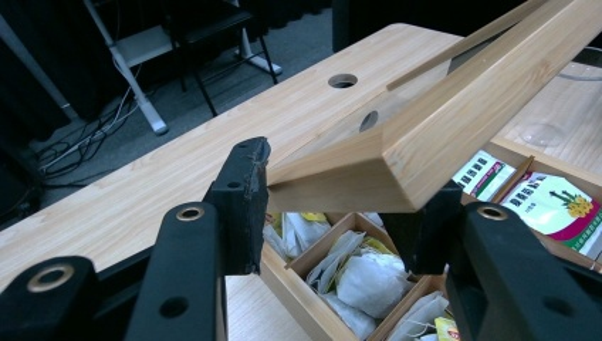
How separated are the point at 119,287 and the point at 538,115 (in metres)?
0.492

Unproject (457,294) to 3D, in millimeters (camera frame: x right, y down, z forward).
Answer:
(39, 31, 76)

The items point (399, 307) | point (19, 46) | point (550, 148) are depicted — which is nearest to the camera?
point (399, 307)

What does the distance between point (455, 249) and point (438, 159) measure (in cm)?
2.8

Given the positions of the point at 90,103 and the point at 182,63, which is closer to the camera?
the point at 90,103

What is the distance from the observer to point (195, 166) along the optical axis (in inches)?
16.48

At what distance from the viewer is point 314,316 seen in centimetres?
18.9

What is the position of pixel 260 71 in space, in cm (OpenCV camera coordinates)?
(-27.1, -65.9, 205.1)

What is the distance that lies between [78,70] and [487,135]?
87.50 inches

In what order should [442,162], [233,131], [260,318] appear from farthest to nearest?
[233,131] > [260,318] > [442,162]

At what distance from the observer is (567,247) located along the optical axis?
0.197m

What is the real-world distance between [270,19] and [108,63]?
4.338ft

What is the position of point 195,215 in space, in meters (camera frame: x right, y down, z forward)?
(-0.027, 0.011, 0.077)

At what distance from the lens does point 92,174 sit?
1.508 m

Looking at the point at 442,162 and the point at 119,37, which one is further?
the point at 119,37

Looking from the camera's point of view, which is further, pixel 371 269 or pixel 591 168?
pixel 591 168

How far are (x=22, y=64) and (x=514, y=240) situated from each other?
2301 millimetres

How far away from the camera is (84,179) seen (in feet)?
4.879

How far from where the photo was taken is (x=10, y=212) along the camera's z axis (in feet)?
4.038

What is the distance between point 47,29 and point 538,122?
7.010 ft

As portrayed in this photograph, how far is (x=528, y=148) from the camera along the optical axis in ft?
0.857

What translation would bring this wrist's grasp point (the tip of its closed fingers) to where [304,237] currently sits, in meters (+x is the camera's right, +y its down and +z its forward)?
(-0.002, 0.059, 0.143)

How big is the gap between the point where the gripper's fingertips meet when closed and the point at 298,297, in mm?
125

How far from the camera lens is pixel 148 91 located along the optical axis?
2.032 meters

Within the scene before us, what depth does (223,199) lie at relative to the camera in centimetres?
8.0

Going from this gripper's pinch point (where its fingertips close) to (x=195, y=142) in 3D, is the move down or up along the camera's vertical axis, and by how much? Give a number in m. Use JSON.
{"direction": "up", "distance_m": 0.037}

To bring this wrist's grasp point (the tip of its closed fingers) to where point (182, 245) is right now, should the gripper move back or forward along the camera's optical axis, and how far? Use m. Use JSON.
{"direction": "back", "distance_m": 0.043}
